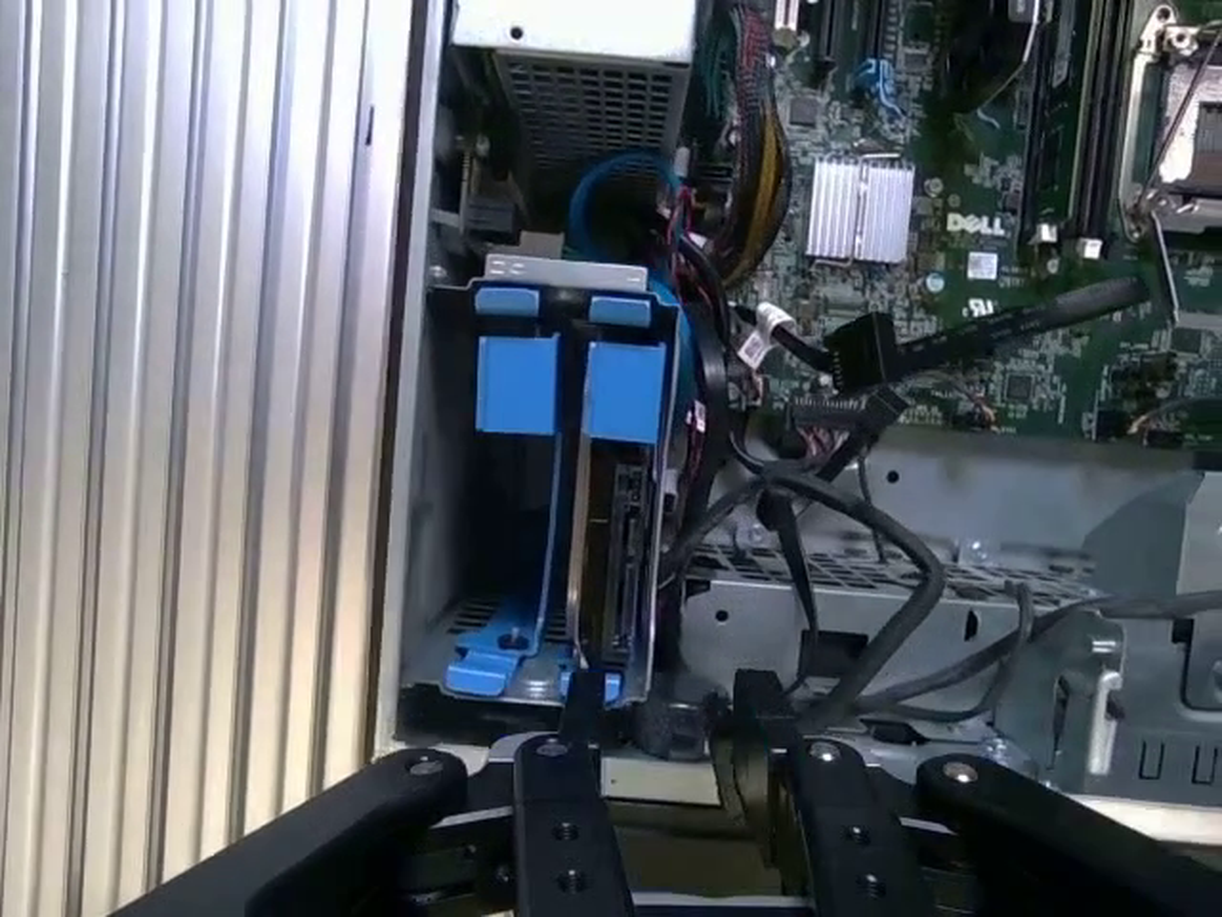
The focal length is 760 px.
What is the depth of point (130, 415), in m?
0.36
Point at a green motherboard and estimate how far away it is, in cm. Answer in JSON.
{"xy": [1075, 383], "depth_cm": 34.0}
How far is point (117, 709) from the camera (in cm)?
36.7
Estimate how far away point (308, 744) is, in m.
0.37
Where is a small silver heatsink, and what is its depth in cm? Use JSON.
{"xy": [860, 195], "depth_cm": 32.7}
